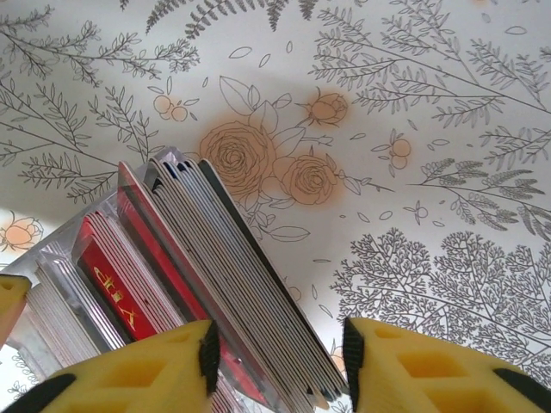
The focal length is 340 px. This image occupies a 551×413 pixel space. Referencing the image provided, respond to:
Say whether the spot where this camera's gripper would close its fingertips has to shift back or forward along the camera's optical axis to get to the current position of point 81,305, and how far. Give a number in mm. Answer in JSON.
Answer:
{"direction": "forward", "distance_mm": 29}

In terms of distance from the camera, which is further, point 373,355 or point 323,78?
point 323,78

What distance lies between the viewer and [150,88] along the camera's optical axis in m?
0.18

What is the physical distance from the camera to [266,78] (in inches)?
7.08

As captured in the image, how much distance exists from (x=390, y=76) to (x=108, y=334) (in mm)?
181

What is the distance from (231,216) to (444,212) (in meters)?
0.13

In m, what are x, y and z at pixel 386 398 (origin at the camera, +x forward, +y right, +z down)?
(0.063, 0.021, 0.036)

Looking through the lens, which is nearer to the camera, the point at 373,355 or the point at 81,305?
the point at 373,355

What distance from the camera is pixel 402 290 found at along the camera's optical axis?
18.1cm

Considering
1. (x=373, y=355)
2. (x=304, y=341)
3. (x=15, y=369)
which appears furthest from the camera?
(x=15, y=369)

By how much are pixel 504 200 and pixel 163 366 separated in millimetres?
192

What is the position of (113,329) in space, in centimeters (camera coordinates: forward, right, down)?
(12.3, -6.1, 4.6)

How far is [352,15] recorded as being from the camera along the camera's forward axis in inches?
7.17

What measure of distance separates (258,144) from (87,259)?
0.322 ft

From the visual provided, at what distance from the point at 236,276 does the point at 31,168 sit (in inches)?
5.62

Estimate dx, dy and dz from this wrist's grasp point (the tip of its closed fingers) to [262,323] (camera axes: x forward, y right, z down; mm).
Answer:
(10, -6, 0)

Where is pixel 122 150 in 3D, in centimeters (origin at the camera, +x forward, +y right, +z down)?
(17.6, -8.2, -3.0)

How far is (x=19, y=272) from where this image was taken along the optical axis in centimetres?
13.0

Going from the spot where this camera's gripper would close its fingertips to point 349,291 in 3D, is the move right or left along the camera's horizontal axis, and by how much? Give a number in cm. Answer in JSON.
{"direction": "right", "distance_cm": 3.7}

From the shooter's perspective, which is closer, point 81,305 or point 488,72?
point 81,305

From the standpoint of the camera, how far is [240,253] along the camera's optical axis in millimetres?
106

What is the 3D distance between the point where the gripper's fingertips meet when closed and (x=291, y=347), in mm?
15

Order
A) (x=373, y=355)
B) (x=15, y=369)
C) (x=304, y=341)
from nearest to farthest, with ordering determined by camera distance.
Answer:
(x=373, y=355) → (x=304, y=341) → (x=15, y=369)

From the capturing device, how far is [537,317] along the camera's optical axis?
0.601ft

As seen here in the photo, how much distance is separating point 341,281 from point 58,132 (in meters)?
0.17

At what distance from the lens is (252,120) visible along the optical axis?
0.18 meters

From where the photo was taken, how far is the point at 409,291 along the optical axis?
0.594 ft
